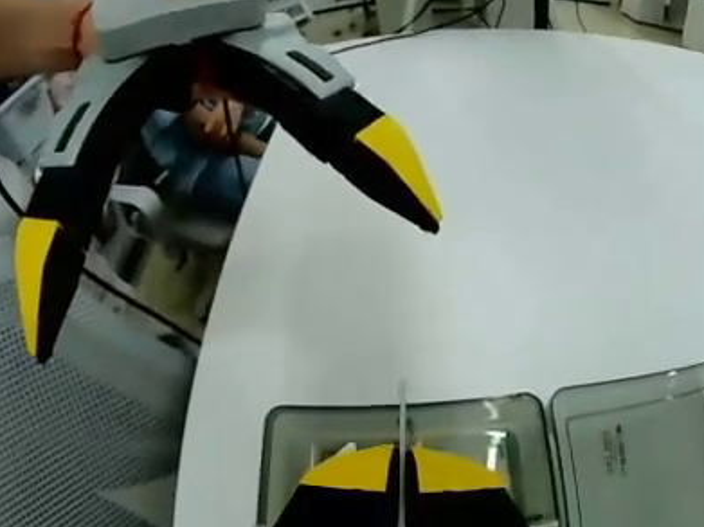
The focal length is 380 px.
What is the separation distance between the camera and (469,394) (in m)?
0.183

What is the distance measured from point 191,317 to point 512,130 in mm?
1153

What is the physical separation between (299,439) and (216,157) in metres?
0.823

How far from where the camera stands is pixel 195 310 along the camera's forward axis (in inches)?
47.53

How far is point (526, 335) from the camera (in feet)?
0.642

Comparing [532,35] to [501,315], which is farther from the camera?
[532,35]

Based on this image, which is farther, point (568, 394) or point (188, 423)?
point (188, 423)

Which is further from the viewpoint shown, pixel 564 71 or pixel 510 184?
pixel 564 71

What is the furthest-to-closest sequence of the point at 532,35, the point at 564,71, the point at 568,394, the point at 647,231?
the point at 532,35
the point at 564,71
the point at 647,231
the point at 568,394

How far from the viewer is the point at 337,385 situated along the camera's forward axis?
204 millimetres

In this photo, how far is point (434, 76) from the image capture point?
430 millimetres

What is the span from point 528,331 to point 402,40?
541 mm

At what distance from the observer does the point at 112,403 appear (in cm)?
18.4

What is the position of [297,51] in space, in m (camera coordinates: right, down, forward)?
(-0.027, -0.096, 0.153)

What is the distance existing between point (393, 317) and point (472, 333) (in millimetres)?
48

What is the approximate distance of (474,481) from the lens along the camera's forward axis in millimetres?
79

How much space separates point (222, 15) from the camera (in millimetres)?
132

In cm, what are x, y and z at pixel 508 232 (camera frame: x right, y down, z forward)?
(10.7, -2.2, 24.6)

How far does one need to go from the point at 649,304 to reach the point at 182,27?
0.295 m

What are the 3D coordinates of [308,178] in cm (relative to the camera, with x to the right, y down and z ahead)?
(-4.0, -7.6, 33.5)

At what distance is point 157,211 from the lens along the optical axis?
2.558 feet

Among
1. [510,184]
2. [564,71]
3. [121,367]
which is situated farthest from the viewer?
[564,71]

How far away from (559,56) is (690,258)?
392 millimetres
